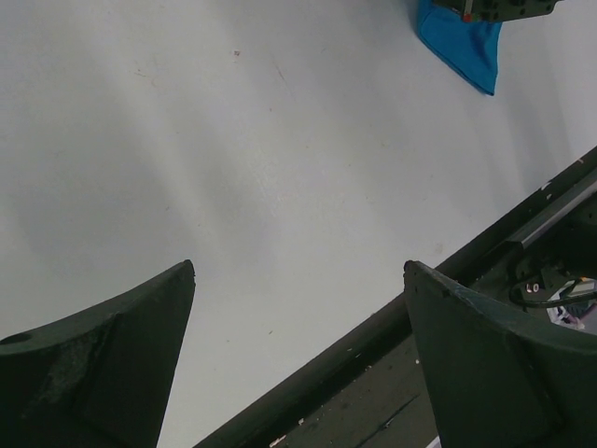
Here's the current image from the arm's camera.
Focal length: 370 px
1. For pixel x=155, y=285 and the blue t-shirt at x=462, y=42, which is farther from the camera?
the blue t-shirt at x=462, y=42
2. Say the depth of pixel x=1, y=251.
21.7 centimeters
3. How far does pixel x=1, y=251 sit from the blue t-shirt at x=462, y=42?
41.2 centimeters
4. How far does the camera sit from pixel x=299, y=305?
30.4 centimeters
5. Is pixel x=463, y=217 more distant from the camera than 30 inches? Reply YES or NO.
NO
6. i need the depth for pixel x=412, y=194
34.6 centimeters
